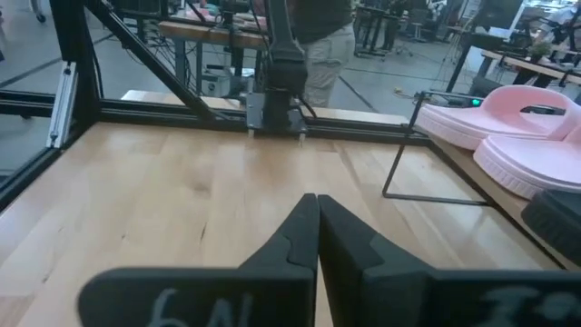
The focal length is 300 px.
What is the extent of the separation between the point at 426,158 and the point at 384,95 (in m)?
3.174

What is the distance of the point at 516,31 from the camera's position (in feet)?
10.771

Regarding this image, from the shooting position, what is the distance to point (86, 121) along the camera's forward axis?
0.536 meters

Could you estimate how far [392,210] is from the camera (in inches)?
17.94

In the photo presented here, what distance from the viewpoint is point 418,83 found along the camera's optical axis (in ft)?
13.495

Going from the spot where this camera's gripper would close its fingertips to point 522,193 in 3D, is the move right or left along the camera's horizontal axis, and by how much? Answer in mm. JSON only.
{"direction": "right", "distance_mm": 183}

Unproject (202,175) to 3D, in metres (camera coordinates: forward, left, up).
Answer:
(0.459, 0.135, -0.020)

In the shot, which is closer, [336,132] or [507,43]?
[336,132]

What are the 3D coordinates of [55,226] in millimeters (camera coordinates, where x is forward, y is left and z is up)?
(333, 265, -72)

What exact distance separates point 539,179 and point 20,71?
3.425 meters

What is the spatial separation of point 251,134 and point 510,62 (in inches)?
136.91

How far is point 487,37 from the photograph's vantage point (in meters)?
3.450

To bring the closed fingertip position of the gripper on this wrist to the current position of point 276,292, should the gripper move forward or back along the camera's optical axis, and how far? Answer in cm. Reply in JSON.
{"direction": "back", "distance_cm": 7.4}

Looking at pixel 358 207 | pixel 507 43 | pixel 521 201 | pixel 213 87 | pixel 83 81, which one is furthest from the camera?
pixel 507 43

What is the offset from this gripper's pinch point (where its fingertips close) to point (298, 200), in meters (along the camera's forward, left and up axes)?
(0.334, -0.002, -0.037)

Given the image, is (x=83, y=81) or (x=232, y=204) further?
(x=83, y=81)

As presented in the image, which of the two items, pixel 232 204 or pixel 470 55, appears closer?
pixel 232 204

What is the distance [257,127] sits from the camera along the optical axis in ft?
1.915

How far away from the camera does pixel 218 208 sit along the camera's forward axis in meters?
0.401

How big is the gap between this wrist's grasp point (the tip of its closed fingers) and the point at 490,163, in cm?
23.3

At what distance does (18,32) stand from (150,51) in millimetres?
3945

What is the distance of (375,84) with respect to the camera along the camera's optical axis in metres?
3.943

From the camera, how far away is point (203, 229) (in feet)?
1.195

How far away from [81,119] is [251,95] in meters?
0.353

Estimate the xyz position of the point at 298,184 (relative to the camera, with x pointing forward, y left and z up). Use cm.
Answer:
(47.9, -1.4, -3.5)

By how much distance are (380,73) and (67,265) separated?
178.52 inches

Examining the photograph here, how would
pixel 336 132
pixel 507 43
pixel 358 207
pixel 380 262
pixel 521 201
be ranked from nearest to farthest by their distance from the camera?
1. pixel 380 262
2. pixel 521 201
3. pixel 358 207
4. pixel 336 132
5. pixel 507 43
